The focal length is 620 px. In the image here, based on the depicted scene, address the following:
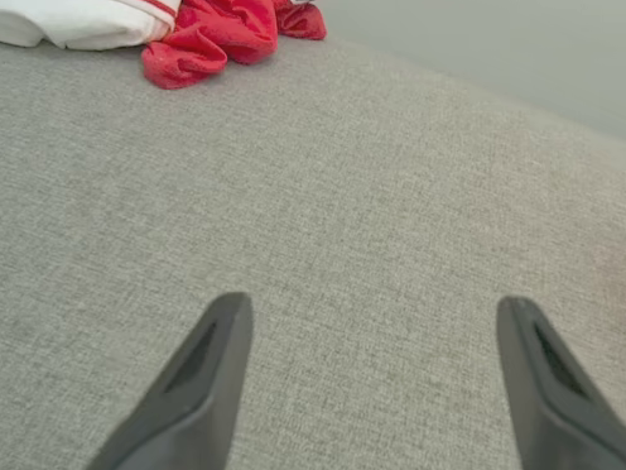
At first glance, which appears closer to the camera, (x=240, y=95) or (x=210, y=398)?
(x=210, y=398)

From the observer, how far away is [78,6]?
316 mm

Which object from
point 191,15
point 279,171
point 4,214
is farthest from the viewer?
point 191,15

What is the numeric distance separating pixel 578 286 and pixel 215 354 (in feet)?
0.705

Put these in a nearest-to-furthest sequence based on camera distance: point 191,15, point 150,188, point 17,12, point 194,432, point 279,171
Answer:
point 194,432 < point 150,188 < point 279,171 < point 17,12 < point 191,15

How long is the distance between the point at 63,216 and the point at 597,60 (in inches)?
24.73

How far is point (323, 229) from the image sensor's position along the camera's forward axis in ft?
0.832

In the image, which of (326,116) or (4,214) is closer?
(4,214)

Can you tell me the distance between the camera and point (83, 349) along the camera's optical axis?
191 mm

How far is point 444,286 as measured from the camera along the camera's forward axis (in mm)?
242

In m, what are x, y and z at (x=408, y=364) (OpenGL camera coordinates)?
(0.033, -0.045, -0.209)

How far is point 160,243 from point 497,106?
0.267 m

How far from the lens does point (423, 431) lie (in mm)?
190

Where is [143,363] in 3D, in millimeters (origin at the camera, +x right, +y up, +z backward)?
(-53, -40, -191)

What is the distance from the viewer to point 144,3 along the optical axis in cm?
32.9

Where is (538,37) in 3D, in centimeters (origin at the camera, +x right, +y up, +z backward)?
(24.9, 21.9, -68.1)

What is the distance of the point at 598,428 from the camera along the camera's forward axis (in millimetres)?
73

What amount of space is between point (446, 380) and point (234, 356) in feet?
0.429

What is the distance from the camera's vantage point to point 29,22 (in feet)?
1.023

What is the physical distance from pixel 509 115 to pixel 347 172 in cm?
16.4

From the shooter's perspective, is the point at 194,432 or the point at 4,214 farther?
the point at 4,214

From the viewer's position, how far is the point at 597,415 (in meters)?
0.075

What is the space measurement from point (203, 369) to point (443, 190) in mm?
226
